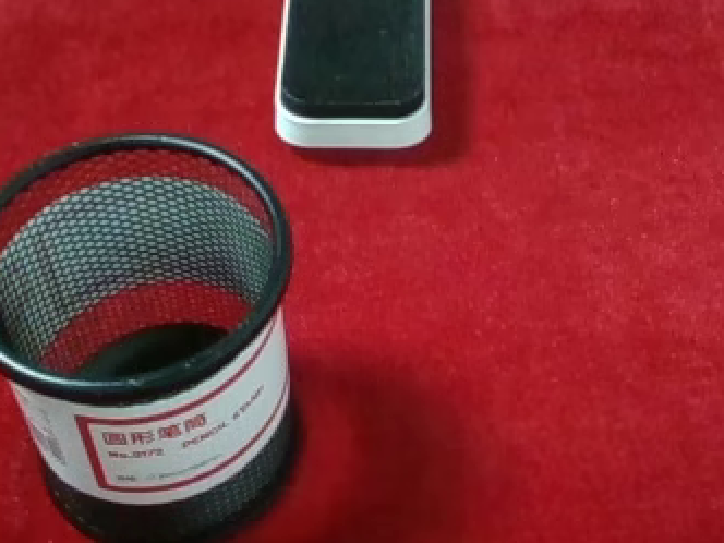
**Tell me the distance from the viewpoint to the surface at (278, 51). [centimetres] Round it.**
Approximately 54 centimetres

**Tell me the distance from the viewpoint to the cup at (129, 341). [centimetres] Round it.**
Approximately 45 centimetres

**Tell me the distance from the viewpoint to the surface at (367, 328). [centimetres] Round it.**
Approximately 46 centimetres

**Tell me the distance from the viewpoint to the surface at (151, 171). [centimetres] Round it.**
Approximately 39 centimetres

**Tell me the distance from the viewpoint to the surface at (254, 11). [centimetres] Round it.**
Approximately 56 centimetres

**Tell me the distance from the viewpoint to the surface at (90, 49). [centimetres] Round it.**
Approximately 55 centimetres

